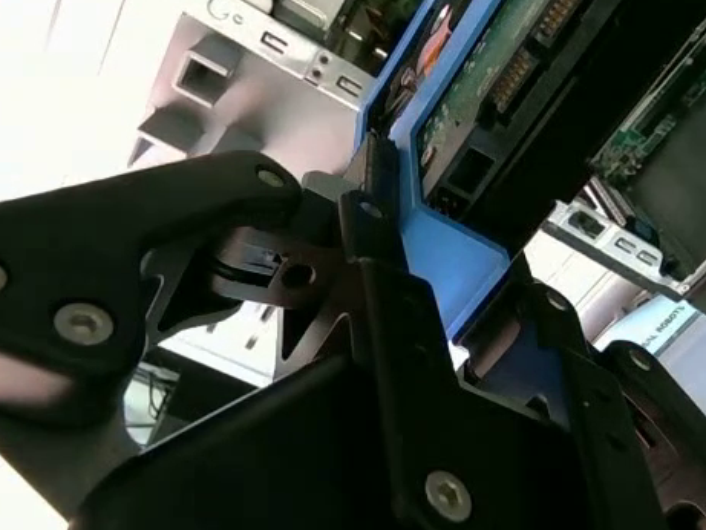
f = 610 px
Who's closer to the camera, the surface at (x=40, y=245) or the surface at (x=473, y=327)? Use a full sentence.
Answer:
Looking at the surface at (x=40, y=245) and the surface at (x=473, y=327), the camera sits closer to the surface at (x=40, y=245).
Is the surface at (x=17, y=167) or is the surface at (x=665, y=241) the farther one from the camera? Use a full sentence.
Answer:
When the surface at (x=17, y=167) and the surface at (x=665, y=241) are compared by camera distance, the farther is the surface at (x=17, y=167).
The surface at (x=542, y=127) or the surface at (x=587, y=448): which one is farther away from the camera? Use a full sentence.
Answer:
Ranking the surface at (x=542, y=127) and the surface at (x=587, y=448) by depth, the farther comes out as the surface at (x=542, y=127).
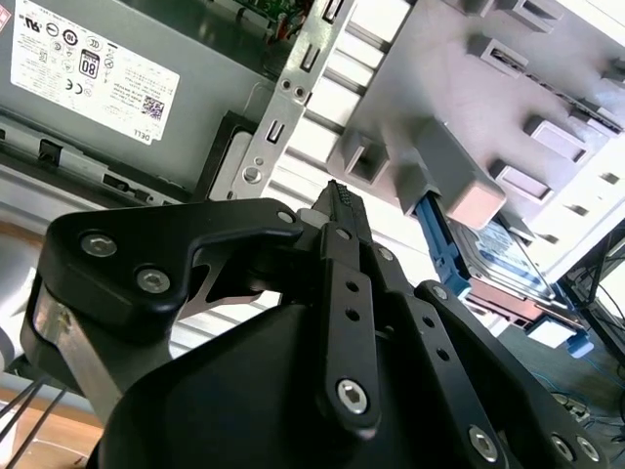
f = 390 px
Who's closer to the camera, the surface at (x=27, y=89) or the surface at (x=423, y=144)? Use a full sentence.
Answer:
Looking at the surface at (x=27, y=89) and the surface at (x=423, y=144), the camera sits closer to the surface at (x=27, y=89).
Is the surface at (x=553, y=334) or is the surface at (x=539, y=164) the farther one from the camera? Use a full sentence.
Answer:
When the surface at (x=553, y=334) and the surface at (x=539, y=164) are compared by camera distance, the farther is the surface at (x=539, y=164).
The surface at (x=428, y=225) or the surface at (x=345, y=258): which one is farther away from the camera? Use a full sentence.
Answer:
Ranking the surface at (x=428, y=225) and the surface at (x=345, y=258) by depth, the farther comes out as the surface at (x=428, y=225).
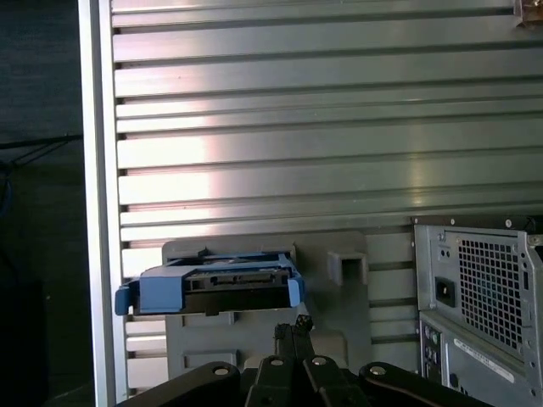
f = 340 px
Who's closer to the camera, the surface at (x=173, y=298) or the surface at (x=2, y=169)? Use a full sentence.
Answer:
Looking at the surface at (x=173, y=298) and the surface at (x=2, y=169), the camera sits closer to the surface at (x=173, y=298).
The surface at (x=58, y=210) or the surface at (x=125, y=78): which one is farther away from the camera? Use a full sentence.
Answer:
Ranking the surface at (x=58, y=210) and the surface at (x=125, y=78) by depth, the farther comes out as the surface at (x=58, y=210).
